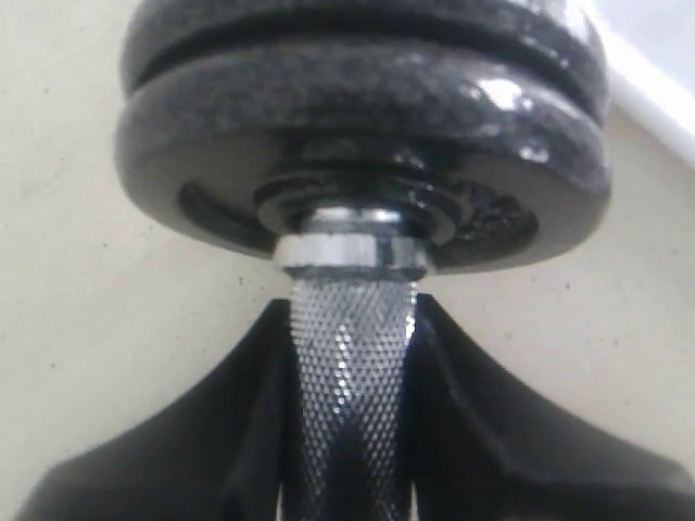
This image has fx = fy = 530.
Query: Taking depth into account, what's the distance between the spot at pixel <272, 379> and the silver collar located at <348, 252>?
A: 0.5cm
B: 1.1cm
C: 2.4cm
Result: C
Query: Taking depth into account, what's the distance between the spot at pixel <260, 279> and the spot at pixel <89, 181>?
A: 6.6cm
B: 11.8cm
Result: A
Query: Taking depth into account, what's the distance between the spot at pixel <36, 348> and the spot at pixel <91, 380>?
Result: 2.1cm
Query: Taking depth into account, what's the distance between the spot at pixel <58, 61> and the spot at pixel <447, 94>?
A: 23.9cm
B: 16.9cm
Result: B
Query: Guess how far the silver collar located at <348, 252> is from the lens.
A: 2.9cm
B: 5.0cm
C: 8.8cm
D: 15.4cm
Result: C
